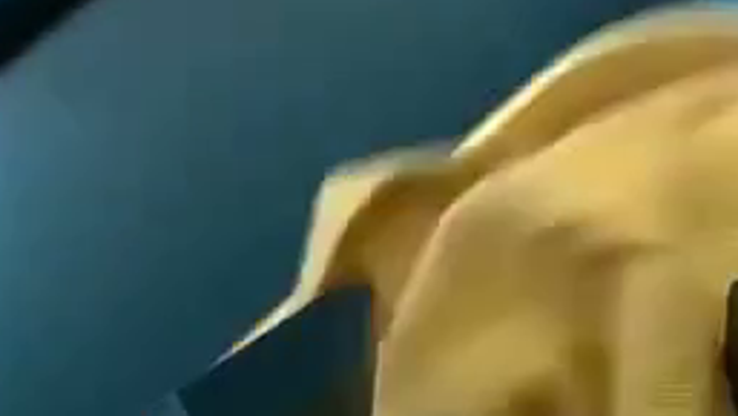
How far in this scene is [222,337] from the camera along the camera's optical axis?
295mm

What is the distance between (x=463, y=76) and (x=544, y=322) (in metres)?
0.223

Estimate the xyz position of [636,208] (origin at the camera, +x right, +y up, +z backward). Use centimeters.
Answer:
(3.9, 0.0, -13.2)

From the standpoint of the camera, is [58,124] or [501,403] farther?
[58,124]

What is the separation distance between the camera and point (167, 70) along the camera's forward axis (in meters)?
0.363

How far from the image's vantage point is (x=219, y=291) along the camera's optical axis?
12.00 inches

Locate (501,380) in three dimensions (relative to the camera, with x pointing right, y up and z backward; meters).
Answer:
(0.019, -0.024, -0.129)

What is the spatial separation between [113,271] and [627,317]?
8.85 inches

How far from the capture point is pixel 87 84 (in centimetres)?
36.3

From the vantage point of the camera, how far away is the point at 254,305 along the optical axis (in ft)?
0.986

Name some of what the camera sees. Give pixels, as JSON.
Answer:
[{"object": "mustard-orange towel", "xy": [693, 262]}]

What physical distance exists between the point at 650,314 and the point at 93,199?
24.9 centimetres

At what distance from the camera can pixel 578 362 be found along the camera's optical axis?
12.7 cm

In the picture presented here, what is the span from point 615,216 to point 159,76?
0.264 metres

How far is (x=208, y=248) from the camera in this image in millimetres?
315

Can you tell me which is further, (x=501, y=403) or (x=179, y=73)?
(x=179, y=73)

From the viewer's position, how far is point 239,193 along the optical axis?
0.326m
